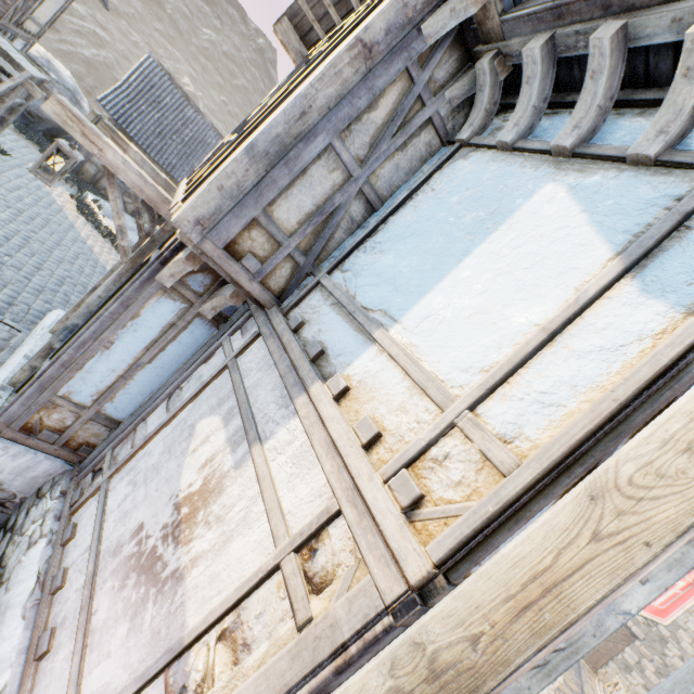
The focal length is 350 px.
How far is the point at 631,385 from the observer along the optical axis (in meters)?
1.41

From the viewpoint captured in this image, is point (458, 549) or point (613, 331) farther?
point (613, 331)

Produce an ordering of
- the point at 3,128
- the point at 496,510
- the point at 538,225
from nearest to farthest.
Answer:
the point at 496,510, the point at 538,225, the point at 3,128

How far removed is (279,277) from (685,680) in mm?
4453

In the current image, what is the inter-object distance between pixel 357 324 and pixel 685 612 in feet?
116

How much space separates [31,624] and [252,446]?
2.42 meters

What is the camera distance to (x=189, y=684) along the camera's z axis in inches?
72.1

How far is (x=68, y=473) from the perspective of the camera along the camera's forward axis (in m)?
3.97

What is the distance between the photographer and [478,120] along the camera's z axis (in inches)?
119

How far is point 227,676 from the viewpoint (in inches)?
67.5

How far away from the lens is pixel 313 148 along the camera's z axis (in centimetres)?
294

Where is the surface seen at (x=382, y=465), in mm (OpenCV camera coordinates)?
(192, 646, 1888)

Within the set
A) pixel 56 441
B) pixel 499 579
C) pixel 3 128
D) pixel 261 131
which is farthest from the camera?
pixel 3 128

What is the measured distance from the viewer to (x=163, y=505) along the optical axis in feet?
9.16

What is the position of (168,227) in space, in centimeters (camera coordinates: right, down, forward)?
(-206, -138, 400)

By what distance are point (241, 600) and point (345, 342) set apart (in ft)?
5.56

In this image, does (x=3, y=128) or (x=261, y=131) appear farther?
(x=3, y=128)

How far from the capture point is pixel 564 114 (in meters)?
2.62

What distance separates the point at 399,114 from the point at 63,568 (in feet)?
16.3

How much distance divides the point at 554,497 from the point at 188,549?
2.29 meters

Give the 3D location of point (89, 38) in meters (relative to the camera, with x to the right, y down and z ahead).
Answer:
(-30.38, -36.40, 40.94)

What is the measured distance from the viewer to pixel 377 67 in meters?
2.83

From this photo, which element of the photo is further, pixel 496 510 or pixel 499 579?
pixel 496 510
